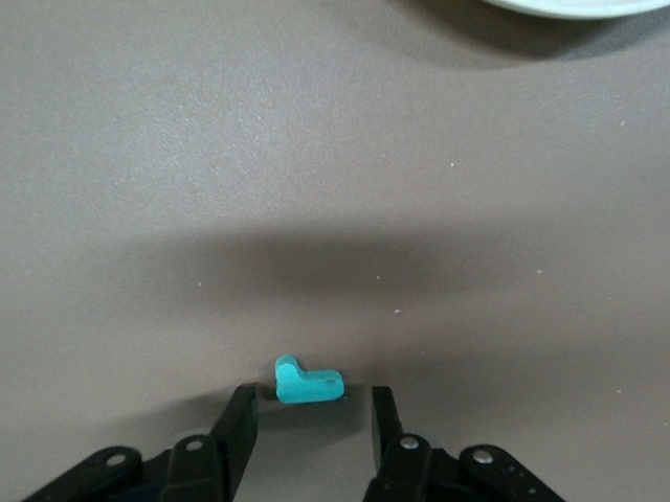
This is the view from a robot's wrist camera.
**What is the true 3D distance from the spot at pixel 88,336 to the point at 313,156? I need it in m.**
0.104

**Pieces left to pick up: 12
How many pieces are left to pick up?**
12 pieces

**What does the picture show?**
A small turquoise L-shaped piece lies on a plain greyish surface near two black gripper fingers, with the edge of a pale rounded object at the top right.

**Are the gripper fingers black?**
Yes, they're black.

